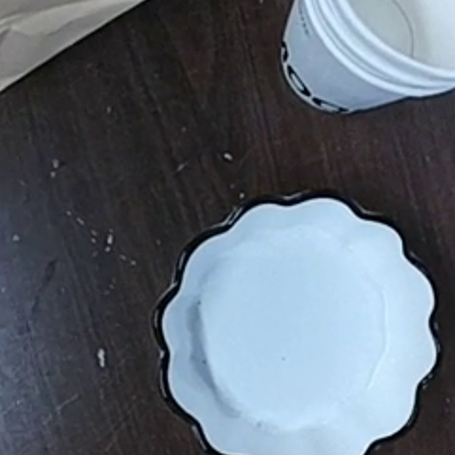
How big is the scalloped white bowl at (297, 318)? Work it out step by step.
Real span: about 13.1 cm
Edge pixels: (191, 417), (407, 257)
Apparent span = sqrt((407 - 191)^2 + (417 - 257)^2) = 269 px
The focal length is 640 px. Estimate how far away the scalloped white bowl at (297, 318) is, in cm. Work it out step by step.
Depth = focal length * real span / apparent span = 640 * 13.1 / 269 = 31.2 cm
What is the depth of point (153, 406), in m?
0.332
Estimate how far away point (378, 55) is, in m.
0.211
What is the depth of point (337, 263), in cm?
33.3
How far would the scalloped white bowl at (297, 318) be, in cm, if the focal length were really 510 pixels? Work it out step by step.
Depth = focal length * real span / apparent span = 510 * 13.1 / 269 = 24.8 cm
